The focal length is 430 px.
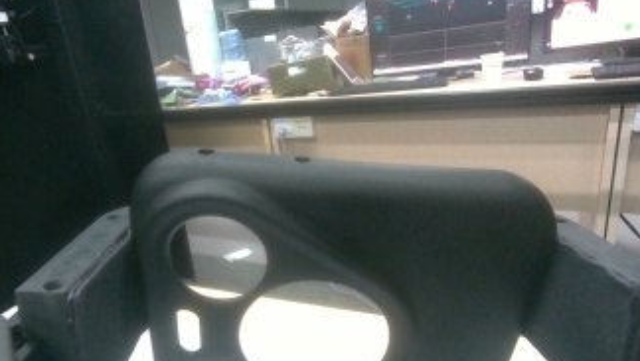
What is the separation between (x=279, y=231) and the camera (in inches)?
3.10

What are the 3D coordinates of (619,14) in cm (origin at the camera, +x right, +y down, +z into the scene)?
(102.1, -56.7, 156.4)

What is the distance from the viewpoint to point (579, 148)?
4.676 feet

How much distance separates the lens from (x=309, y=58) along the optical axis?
1794mm

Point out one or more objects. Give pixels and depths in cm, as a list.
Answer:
- black phone case (344, 285): 8.3 cm

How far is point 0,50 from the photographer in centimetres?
119.7

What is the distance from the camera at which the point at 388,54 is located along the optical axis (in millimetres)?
1857

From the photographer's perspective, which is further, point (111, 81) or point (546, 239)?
point (111, 81)

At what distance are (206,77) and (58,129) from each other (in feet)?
3.000

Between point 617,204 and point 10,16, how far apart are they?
6.390 ft

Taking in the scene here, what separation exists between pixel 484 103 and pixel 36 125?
52.57 inches

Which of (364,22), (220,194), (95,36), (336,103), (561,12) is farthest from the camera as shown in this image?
(364,22)

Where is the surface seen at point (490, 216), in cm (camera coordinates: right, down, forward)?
(3.1, 0.7, 8.0)

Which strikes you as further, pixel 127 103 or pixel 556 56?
pixel 556 56

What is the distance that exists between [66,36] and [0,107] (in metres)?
0.298

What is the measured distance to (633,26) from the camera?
5.131 ft

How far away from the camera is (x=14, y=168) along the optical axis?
1249 mm

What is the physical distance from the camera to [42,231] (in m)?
1.328
